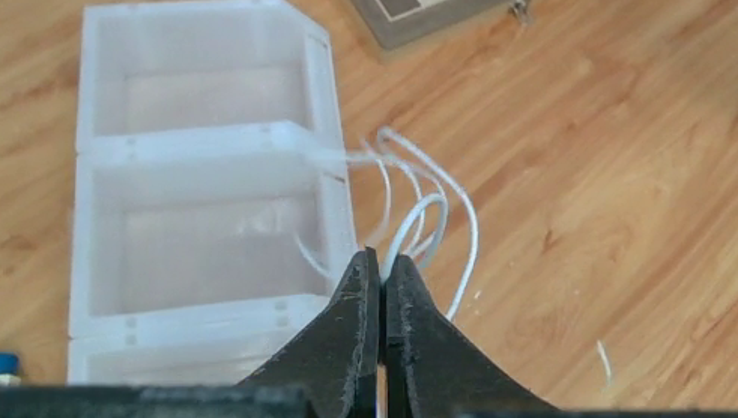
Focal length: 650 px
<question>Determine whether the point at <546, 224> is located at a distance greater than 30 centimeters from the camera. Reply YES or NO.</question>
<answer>YES.</answer>
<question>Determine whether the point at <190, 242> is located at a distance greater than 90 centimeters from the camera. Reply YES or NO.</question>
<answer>NO.</answer>
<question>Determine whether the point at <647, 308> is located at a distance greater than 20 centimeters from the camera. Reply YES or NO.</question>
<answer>YES.</answer>
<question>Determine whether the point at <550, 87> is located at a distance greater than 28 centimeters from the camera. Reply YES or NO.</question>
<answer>YES.</answer>
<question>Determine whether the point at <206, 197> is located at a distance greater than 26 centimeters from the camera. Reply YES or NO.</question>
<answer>YES.</answer>
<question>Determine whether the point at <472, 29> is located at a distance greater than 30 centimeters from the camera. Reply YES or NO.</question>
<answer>YES.</answer>
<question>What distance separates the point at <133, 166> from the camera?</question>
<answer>43.3 centimeters.</answer>
